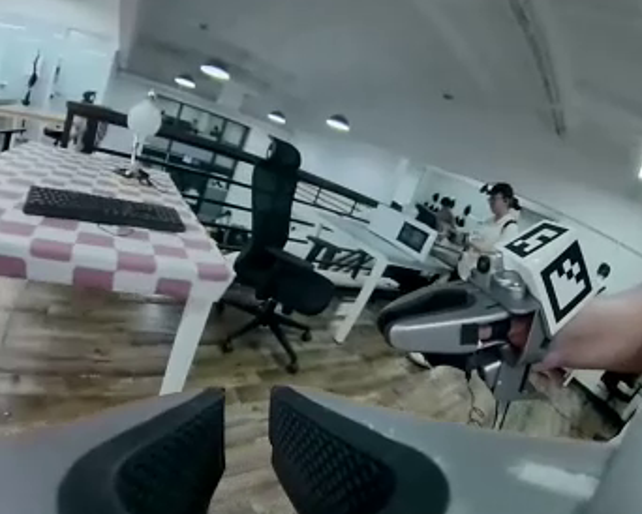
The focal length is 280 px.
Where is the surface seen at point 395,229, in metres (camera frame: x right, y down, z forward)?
(0.606, -0.217, 2.347)

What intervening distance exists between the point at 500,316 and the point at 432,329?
0.065 meters

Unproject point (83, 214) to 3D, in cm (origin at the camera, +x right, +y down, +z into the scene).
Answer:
(-57.1, -10.2, 53.7)

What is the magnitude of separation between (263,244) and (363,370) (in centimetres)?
111.4

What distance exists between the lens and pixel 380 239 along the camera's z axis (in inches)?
92.96

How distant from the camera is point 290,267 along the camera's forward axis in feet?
4.699

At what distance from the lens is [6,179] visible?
507 millimetres

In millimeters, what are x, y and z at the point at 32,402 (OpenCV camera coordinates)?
(-1017, 571, 649)

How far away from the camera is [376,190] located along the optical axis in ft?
23.472

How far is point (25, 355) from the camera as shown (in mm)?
766

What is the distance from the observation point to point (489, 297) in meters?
0.287

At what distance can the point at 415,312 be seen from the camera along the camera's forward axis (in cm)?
32.1

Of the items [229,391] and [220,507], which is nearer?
[220,507]

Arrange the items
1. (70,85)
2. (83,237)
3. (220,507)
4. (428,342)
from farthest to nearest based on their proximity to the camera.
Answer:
(70,85), (220,507), (83,237), (428,342)

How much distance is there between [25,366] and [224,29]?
551.6cm

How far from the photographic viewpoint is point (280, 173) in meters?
1.582

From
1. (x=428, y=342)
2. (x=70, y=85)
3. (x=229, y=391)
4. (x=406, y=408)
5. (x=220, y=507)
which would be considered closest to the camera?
(x=428, y=342)

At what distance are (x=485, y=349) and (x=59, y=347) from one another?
1.496 m

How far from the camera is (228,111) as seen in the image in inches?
278.13

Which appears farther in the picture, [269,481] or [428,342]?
[269,481]

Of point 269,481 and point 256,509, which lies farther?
point 269,481

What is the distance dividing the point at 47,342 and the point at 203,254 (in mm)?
1010

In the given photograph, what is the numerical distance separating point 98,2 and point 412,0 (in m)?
5.277
